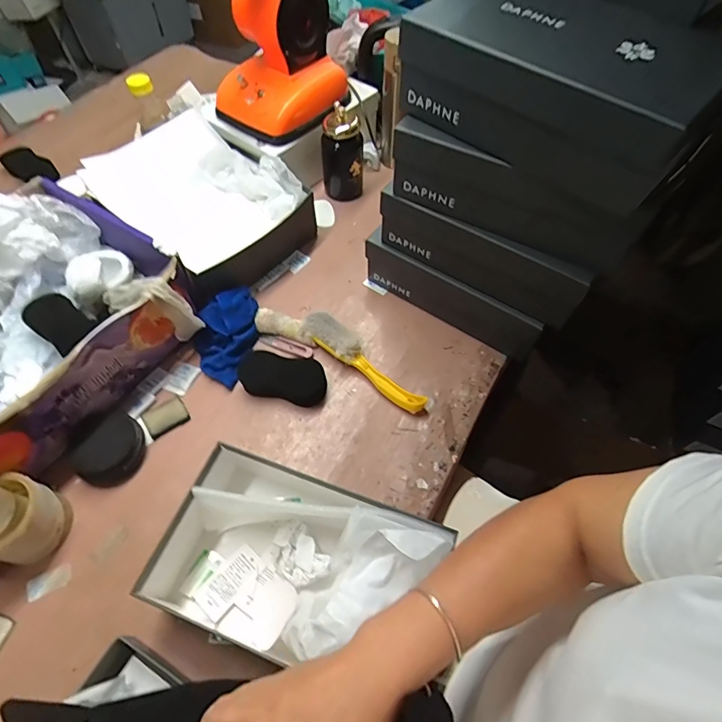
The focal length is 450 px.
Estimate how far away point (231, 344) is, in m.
0.673
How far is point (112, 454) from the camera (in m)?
0.581
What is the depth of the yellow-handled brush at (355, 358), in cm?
67.6
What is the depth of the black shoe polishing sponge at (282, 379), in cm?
66.5
